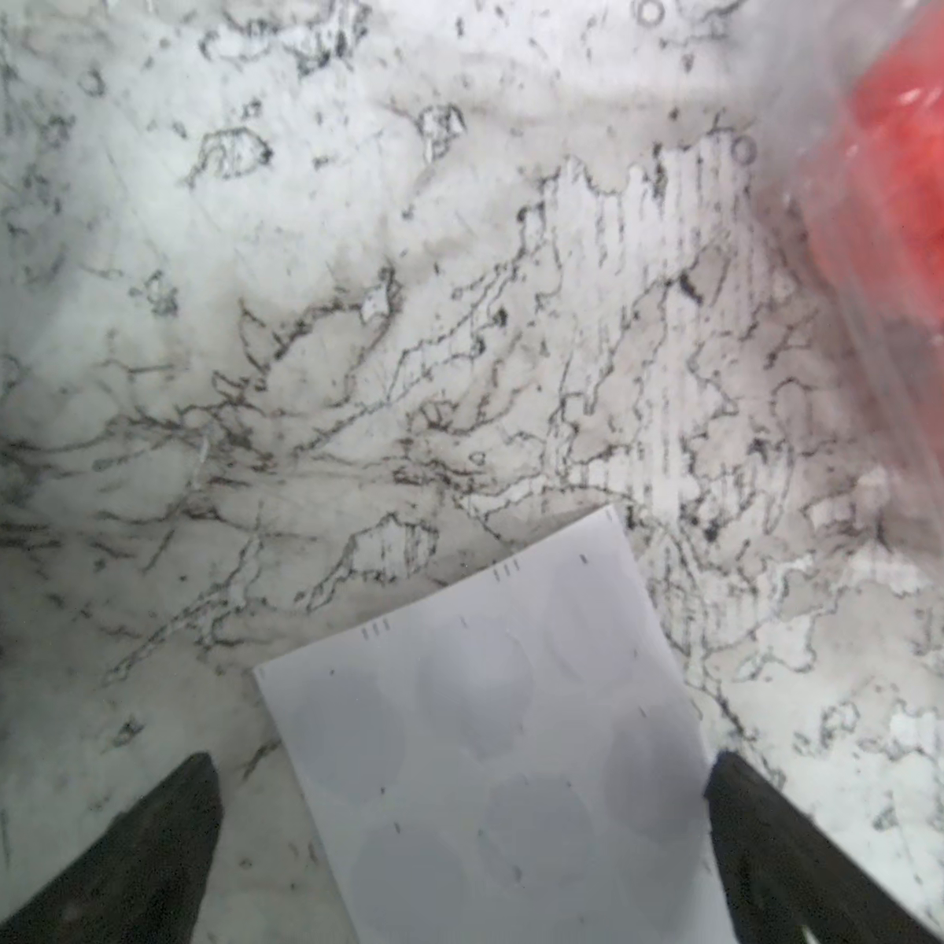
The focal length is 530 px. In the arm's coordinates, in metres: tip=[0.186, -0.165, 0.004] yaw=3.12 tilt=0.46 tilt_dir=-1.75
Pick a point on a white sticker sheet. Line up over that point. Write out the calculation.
White sticker sheet: at (496, 737)
Spot straight below the gripper: (453, 775)
Offset right in the image ≈ 0.008 m
Offset up in the image ≈ 0.006 m
Image right, in the arm's axes = (cos(yaw), sin(yaw)) = (cos(3.12), sin(3.12)) = (-1.000, 0.022)
Image up, in the arm's axes = (-sin(yaw), cos(yaw)) = (-0.022, -1.000)
Move = offset right · image right + offset up · image up = 0.008 · (-1.000, 0.022) + 0.006 · (-0.022, -1.000) = (-0.008, -0.006) m
Target = tip + move = (0.186, -0.165) + (-0.008, -0.006) = (0.178, -0.171) m
Distance to move = √((-0.008)² + (-0.006)²) = 0.010 m
Already lined up (within 0.02 m)? 0.010 < 0.02, so yes
